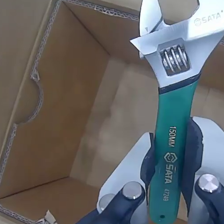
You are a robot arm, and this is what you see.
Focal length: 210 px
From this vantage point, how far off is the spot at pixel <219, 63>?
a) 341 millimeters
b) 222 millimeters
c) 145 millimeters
b) 222 millimeters
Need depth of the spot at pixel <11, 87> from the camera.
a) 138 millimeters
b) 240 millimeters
b) 240 millimeters
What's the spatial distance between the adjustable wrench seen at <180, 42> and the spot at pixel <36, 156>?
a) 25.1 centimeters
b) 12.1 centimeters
a) 25.1 centimeters
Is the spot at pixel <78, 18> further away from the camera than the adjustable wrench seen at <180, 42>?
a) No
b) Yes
b) Yes
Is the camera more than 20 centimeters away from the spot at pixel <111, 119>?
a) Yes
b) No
a) Yes
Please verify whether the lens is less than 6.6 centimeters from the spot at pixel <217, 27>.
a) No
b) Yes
a) No
